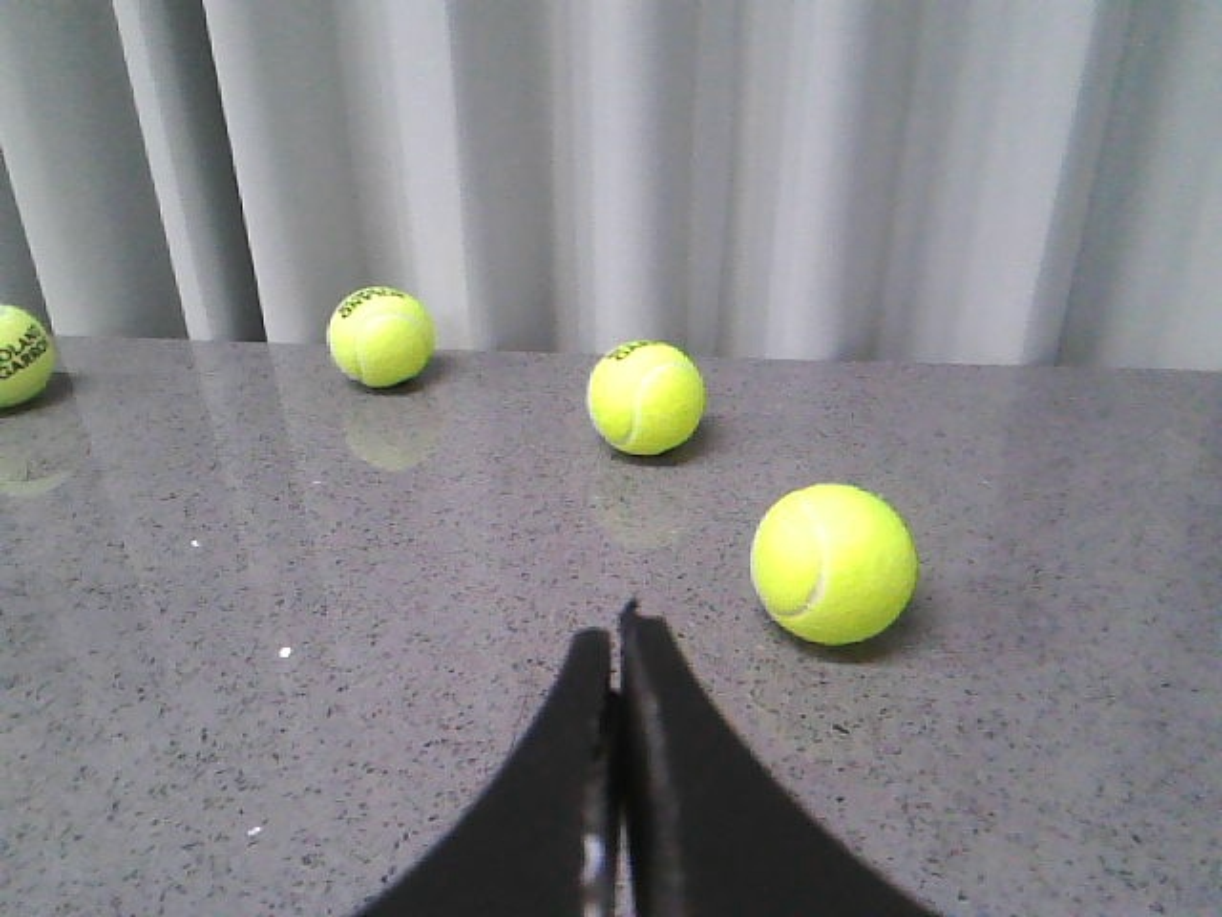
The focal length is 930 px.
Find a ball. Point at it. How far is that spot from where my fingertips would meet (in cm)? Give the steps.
Where the fingertips would meet: pixel (623, 692), depth: about 11.7 cm
Ball: pixel (833, 553), depth: about 36.5 cm
Forward = object depth - fingertip depth = 36.5 - 11.7 = 24.8 cm
Right of the fingertips: about 8.3 cm
Down from the fingertips: about 1.3 cm
Straight-line distance = sqrt(forward^2 + right^2 + down^2) = sqrt(24.8^2 + 8.3^2 + 1.3^2) = 26.2 cm
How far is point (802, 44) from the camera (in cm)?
59.1
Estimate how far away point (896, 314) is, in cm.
68.3
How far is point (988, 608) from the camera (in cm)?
41.1
